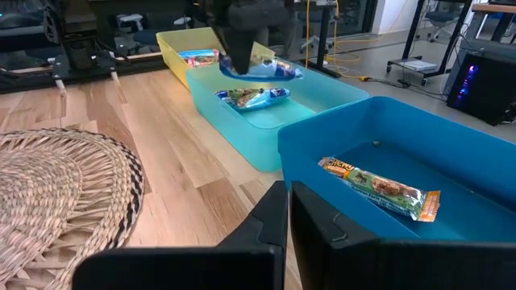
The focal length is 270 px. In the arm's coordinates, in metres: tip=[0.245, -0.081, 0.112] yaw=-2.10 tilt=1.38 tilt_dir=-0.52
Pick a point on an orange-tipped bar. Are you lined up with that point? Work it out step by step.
Orange-tipped bar: pixel (379, 188)
Going straight down, the gripper lands: below the picture
Offset right in the picture ~ 0.106 m
Offset up in the picture ~ 0.123 m
Picture right, in the arm's axes = (cos(yaw), sin(yaw)) = (cos(-2.10), sin(-2.10)) = (-0.505, -0.863)
Picture up, in the arm's axes = (-sin(yaw), cos(yaw)) = (0.863, -0.505)
Move = offset right * picture right + offset up * picture up = 0.106 * (-0.505, -0.863) + 0.123 * (0.863, -0.505) = (0.053, -0.154) m
Target = tip + move = (0.245, -0.081) + (0.053, -0.154) = (0.298, -0.235) m
Length of the move = sqrt(0.053**2 + (-0.154)**2) = 0.163 m
Lined up (within 0.02 m)? 0.163 >= 0.02, so no
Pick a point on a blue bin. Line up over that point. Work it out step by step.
Blue bin: pixel (322, 132)
Going straight down, the gripper lands: below the picture
Offset right in the picture ~ 0.059 m
Offset up in the picture ~ 0.196 m
Picture right, in the arm's axes = (cos(yaw), sin(yaw)) = (cos(-2.10), sin(-2.10)) = (-0.505, -0.863)
Picture up, in the arm's axes = (-sin(yaw), cos(yaw)) = (0.863, -0.505)
Move = offset right * picture right + offset up * picture up = 0.059 * (-0.505, -0.863) + 0.196 * (0.863, -0.505) = (0.139, -0.150) m
Target = tip + move = (0.245, -0.081) + (0.139, -0.150) = (0.384, -0.231) m
Length of the move = sqrt(0.139**2 + (-0.150)**2) = 0.205 m
Lined up before the move (within 0.02 m)? 0.205 >= 0.02, so no
